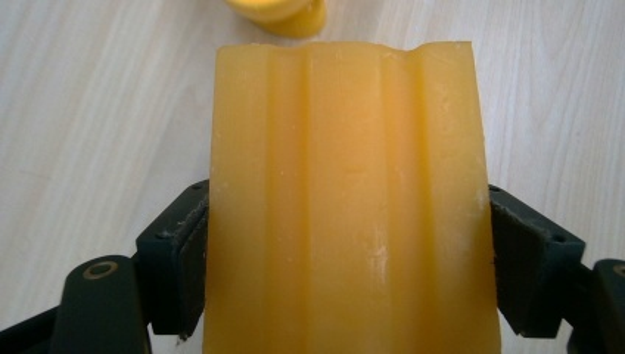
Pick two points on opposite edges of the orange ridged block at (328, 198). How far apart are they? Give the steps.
Actual size ≈ 6.6 cm
Opposite edges: (210, 198), (488, 198)
Size in pixels = 488 - 210 = 278 px
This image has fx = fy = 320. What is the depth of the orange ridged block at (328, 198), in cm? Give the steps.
Depth = focal length × actual size / size in pixels = 320 × 6.6 / 278 = 7.6 cm
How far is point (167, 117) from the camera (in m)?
0.178
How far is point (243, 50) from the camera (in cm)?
8.0
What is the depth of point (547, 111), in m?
0.170
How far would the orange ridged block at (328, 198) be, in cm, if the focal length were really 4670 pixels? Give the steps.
Depth = focal length × actual size / size in pixels = 4670 × 6.6 / 278 = 110.9 cm
